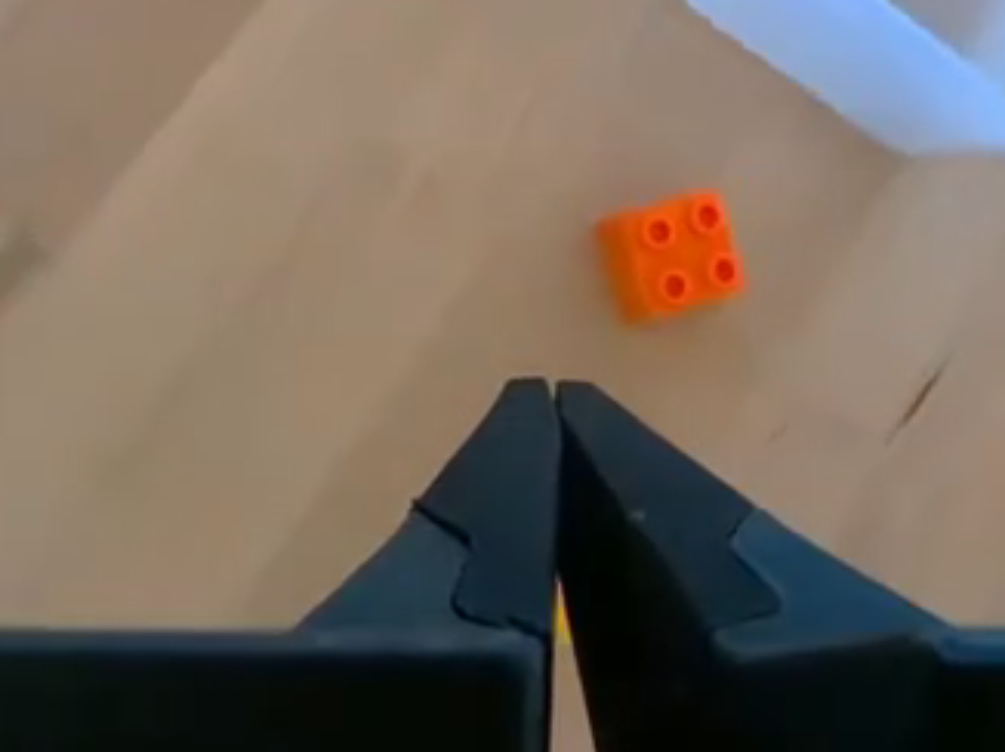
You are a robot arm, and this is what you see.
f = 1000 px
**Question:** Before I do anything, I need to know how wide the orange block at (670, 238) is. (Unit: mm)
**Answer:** 37 millimetres.

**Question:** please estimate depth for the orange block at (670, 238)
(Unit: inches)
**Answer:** 11.2 inches.

